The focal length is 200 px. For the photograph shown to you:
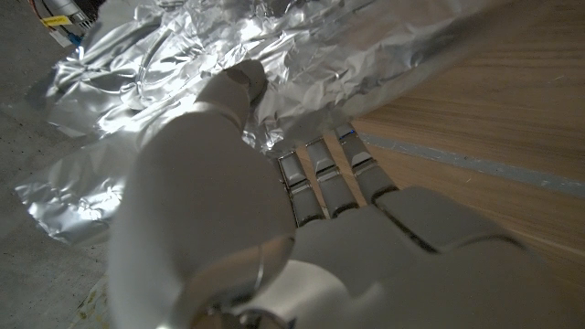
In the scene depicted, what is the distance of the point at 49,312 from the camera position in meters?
0.680

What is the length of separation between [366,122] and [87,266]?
3.294 feet

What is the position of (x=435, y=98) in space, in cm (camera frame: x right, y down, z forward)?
(16.2, -7.2, 22.4)

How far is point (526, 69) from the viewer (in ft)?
0.562

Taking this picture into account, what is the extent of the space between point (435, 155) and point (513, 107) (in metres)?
0.089

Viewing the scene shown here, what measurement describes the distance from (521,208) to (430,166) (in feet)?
0.356

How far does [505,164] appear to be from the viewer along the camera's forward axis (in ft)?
0.757

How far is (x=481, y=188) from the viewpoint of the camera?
268 mm

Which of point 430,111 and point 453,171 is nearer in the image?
point 430,111

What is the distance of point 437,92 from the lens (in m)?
0.220

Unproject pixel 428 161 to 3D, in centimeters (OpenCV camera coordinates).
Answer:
(19.6, -1.1, 28.4)

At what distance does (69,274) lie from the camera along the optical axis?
0.692 meters

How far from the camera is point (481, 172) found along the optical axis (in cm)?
25.2

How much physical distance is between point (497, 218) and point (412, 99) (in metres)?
0.207

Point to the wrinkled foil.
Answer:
[228,55]

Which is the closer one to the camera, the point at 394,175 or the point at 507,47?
the point at 507,47

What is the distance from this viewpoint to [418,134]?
0.868ft

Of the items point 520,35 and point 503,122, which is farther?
point 503,122
